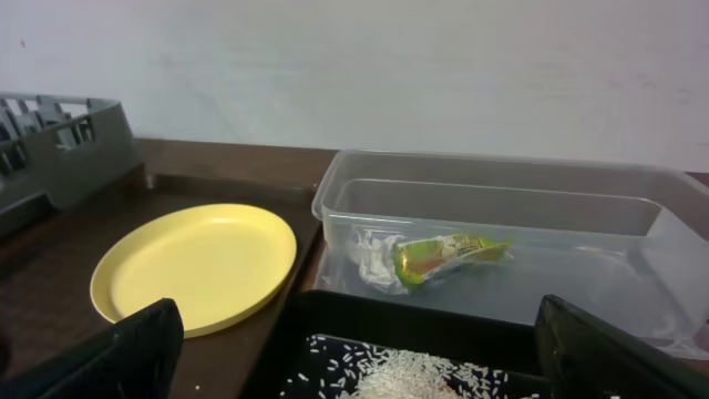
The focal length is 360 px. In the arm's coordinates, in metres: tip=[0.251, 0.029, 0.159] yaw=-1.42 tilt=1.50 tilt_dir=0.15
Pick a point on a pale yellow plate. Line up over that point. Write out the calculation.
Pale yellow plate: pixel (207, 258)
Where the gripper would land: below the image
Offset right in the image ~ -0.152 m
Offset up in the image ~ 0.225 m
Image right, in the arm's axes = (cos(yaw), sin(yaw)) = (cos(-1.42), sin(-1.42)) = (0.150, -0.989)
Image up, in the arm's axes = (-sin(yaw), cos(yaw)) = (0.989, 0.150)
Move = offset right * image right + offset up * image up = -0.152 * (0.150, -0.989) + 0.225 * (0.989, 0.150) = (0.200, 0.184) m
Target = tip + move = (0.251, 0.029) + (0.200, 0.184) = (0.451, 0.213) m
Distance to move = sqrt(0.200**2 + 0.184**2) = 0.272 m
Lined up already (within 0.02 m)? 0.272 >= 0.02, so no
